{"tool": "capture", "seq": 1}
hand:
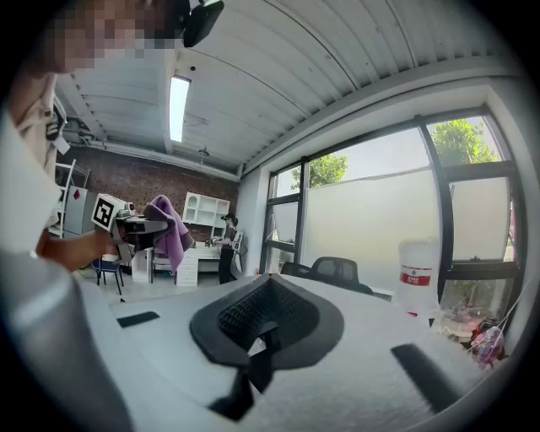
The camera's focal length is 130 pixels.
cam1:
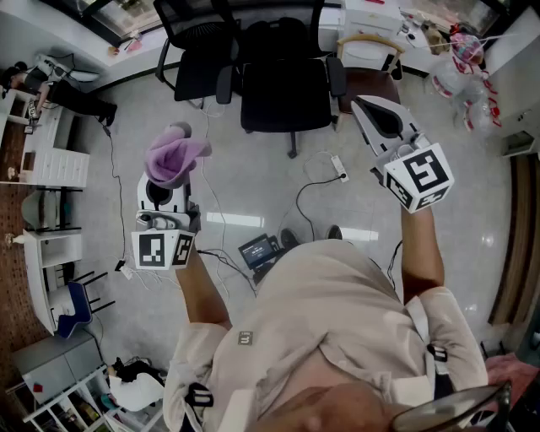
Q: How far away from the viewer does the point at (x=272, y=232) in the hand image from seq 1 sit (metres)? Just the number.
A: 2.62
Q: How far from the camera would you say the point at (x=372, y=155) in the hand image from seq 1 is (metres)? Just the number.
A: 1.21
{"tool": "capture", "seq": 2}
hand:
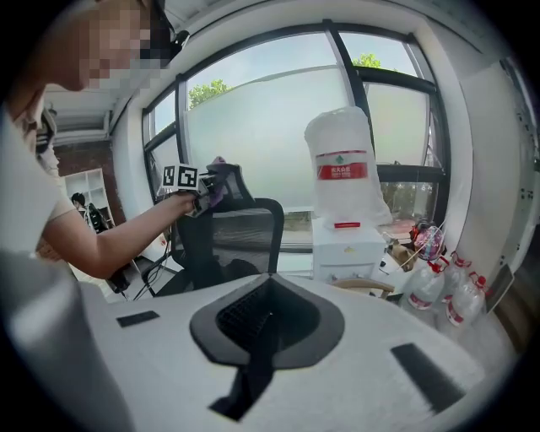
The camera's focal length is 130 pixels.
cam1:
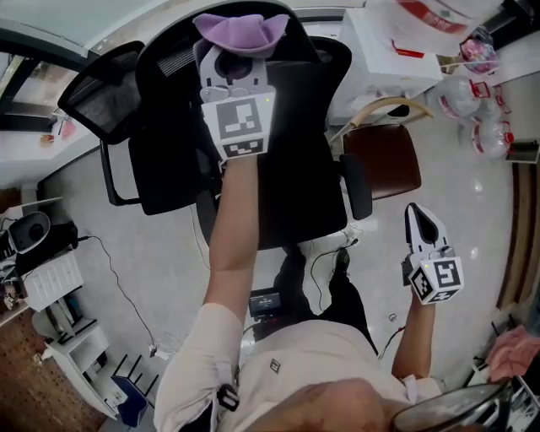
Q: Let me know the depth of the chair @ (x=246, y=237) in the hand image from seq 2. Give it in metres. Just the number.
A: 0.48
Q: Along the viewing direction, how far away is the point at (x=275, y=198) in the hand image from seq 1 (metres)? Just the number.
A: 2.54
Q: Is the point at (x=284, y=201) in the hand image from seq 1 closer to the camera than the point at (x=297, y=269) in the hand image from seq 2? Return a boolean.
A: False
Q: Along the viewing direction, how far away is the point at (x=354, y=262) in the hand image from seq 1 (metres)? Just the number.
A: 0.70
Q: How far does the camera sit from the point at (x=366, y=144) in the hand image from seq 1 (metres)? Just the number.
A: 1.28
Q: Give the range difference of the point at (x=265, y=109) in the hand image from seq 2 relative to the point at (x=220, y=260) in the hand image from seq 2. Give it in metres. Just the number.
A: 0.38
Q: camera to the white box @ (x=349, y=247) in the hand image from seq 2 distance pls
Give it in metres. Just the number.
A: 0.44
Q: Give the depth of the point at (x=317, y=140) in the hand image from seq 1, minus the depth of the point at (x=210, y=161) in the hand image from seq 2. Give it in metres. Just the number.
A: 0.37
